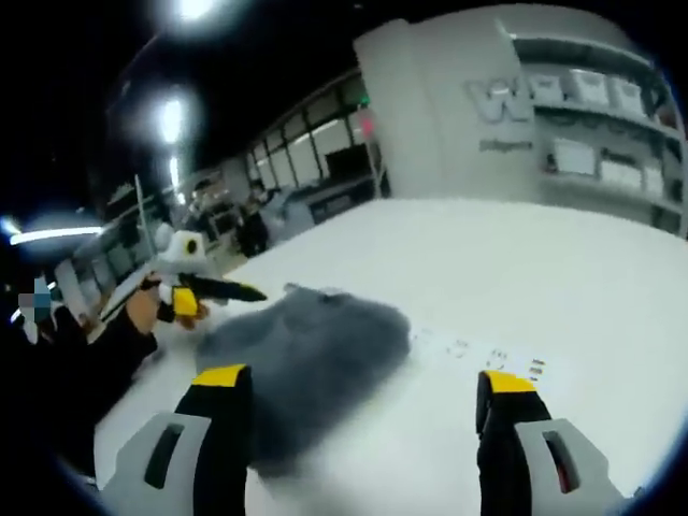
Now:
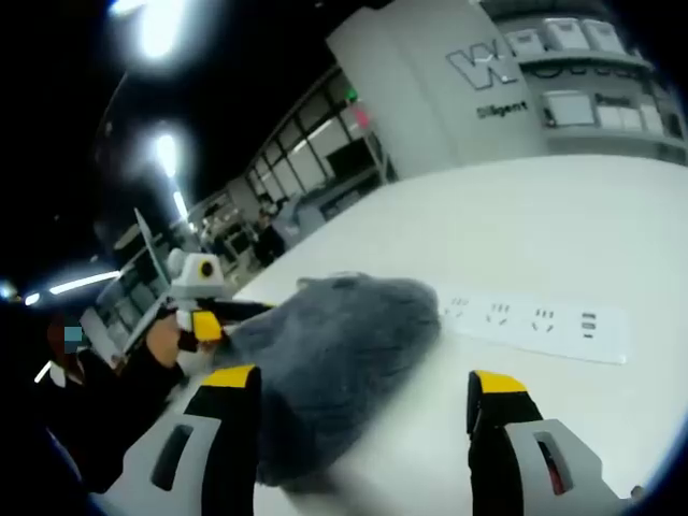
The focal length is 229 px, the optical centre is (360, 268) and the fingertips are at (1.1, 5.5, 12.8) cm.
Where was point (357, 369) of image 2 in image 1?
[335, 379]
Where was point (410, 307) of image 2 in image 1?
[386, 332]
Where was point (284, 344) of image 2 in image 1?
[270, 346]
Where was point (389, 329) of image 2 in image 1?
[366, 348]
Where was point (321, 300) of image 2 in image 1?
[308, 310]
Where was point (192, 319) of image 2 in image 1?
[173, 294]
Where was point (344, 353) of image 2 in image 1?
[326, 363]
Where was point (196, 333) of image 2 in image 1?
[174, 307]
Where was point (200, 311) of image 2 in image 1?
[181, 286]
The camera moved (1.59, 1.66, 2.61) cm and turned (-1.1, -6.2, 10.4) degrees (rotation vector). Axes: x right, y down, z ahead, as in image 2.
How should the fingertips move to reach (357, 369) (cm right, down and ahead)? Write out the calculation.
Match in image 1: (335, 379)
Lens distortion: small
With the camera's turn undone = (335, 379) rotated by (1.1, 6.2, -10.4) degrees = (380, 374)
Shift in x = 380 - 357 = 23 px
Pixels from centre = 380 - 360 = 20 px
Depth = (focal length * move right - pixels from centre * move ahead) / shift = (229 * 1.59 - 20 * 2.61) / 23 = (364.11 - 52.2) / 23 = 311.91 / 23 = 13.6 cm
Right of the camera: about -0.2 cm
Down from the camera: about 6.5 cm
Offset = (right, down, depth) - fingertips = (-0.2, 6.5, 13.6) - (1.1, 5.5, 12.8) = (-1.3, 1.0, 0.8) cm
Would the fingertips close on that exact spot? maybe
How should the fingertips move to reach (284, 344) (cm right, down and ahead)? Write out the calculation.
Match in image 1: (270, 346)
Lens distortion: small
With the camera's turn undone = (270, 346) rotated by (1.1, 6.2, -10.4) degrees = (312, 351)
Shift in x = 312 - 284 = 28 px
Pixels from centre = 312 - 360 = -48 px
Depth = (focal length * move right - pixels from centre * move ahead) / shift = (229 * 1.59 - (-48) * 2.61) / 28 = (364.11 - (-125.28)) / 28 = 489.39 / 28 = 17.5 cm
Right of the camera: about -6.3 cm
Down from the camera: about 6.4 cm
Offset = (right, down, depth) - fingertips = (-6.3, 6.4, 17.5) - (1.1, 5.5, 12.8) = (-7.4, 0.9, 4.7) cm
Would the fingertips close on that exact spot? no
